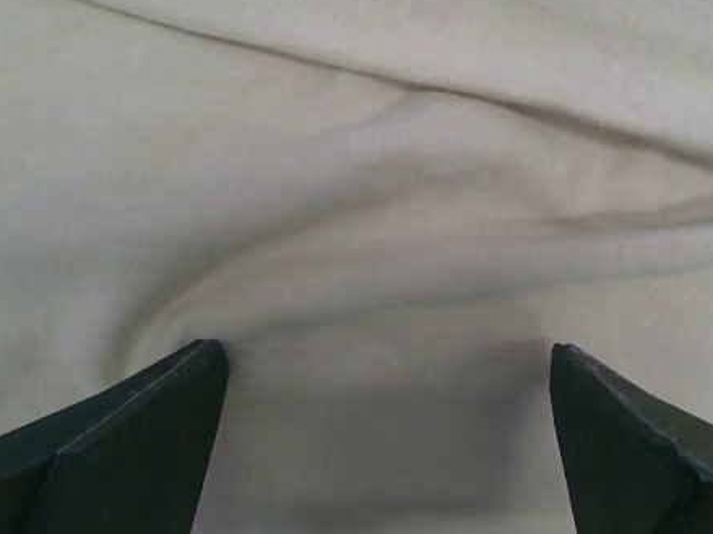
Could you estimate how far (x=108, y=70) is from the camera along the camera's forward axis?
0.491 feet

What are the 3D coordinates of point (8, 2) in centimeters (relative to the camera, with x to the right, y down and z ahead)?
(-7.8, -6.0, 14.9)

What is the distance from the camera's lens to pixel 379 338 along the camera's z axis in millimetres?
152

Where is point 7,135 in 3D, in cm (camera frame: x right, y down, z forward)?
(-7.8, -3.0, 14.9)

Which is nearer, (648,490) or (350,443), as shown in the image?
(648,490)

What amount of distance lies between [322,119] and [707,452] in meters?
0.108

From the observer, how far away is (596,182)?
5.99 inches

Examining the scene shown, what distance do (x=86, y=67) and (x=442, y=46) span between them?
82 mm

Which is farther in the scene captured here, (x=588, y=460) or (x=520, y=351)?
(x=520, y=351)

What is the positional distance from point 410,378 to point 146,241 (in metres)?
0.069

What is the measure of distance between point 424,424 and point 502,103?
0.081 metres

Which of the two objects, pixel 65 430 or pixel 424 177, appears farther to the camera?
pixel 424 177

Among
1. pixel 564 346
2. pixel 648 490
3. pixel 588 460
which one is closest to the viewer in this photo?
pixel 648 490

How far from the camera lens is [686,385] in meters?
0.154

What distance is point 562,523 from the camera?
15.6 centimetres

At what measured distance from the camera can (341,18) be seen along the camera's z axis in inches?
5.90

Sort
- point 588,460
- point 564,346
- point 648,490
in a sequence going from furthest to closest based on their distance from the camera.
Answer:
point 564,346 > point 588,460 > point 648,490

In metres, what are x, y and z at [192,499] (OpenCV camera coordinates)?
(-0.032, 0.046, 0.131)

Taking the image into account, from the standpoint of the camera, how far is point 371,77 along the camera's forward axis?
0.151m

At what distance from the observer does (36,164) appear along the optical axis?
0.490 feet

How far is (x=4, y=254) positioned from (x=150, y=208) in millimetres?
34

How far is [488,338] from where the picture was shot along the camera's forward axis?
15.3 cm
